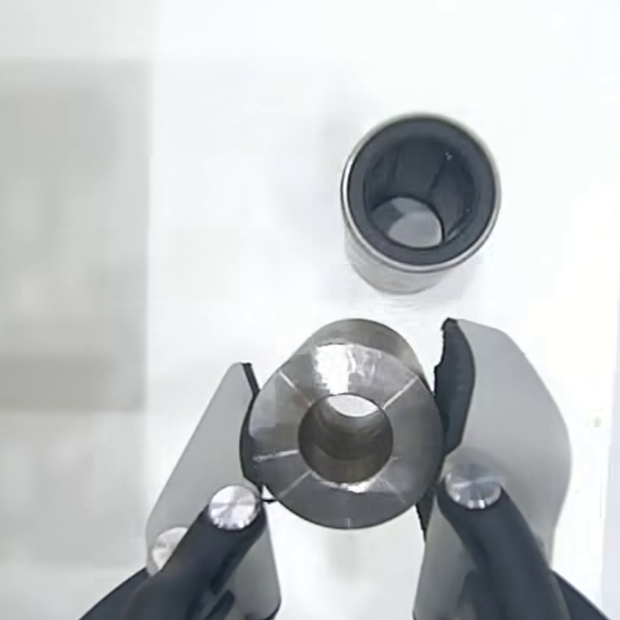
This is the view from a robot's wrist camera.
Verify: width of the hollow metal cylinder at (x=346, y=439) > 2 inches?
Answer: No
